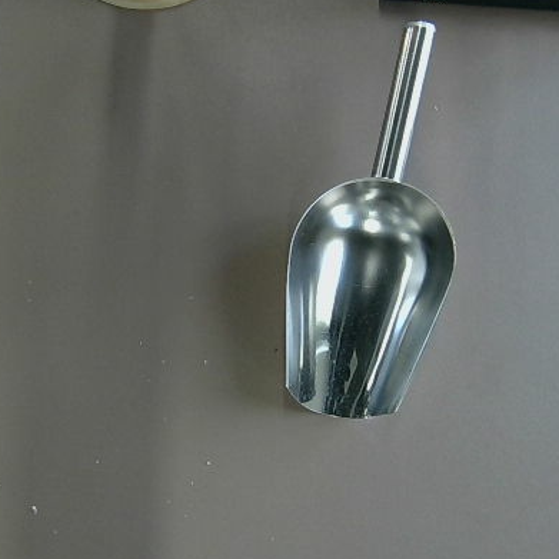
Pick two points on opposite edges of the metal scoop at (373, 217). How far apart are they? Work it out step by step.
Real size ≈ 8.2 cm
Endpoints: (317, 199), (453, 244)
Apparent size = √((453 - 317)² + (244 - 199)²) = 143 px
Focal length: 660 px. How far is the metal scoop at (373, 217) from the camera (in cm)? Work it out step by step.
Distance from the camera = focal length · real size / apparent size = 660 · 8.2 / 143 = 37.8 cm
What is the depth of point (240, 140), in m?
0.43
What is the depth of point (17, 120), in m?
0.44
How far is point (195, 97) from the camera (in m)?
0.44
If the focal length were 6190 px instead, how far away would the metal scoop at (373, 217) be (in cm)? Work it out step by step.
Distance from the camera = focal length · real size / apparent size = 6190 · 8.2 / 143 = 355.0 cm
